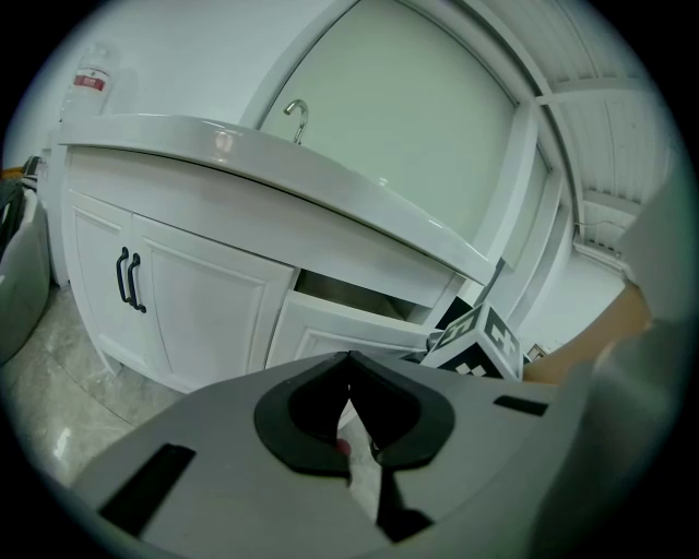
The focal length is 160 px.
Query: What's the depth to pixel (222, 320) in centimetres?
Result: 24.1
Query: Is pixel (355, 156) further back in the scene than pixel (438, 314)? Write 1 for yes and 0 for no.
Result: 1
Query: How far away from the viewer does pixel (247, 277) sit in centimetres?
Result: 22.3
Query: In this picture, how far from the camera is pixel (352, 163) in centimetres?
Result: 71.6
Query: Find the depth of pixel (356, 264). I need it in centimetres.
Result: 25.1
Query: In this photo, does pixel (437, 262) lie less than 50 centimetres from the point the shot was taken from? Write 1 for yes and 0 for no.
Result: 1
